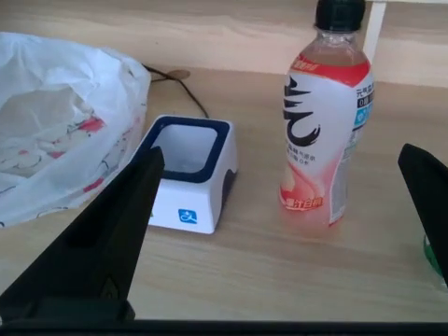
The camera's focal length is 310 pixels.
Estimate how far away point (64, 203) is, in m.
0.32
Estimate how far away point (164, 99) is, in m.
0.53
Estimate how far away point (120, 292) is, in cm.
8.1
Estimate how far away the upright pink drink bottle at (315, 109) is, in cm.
22.1
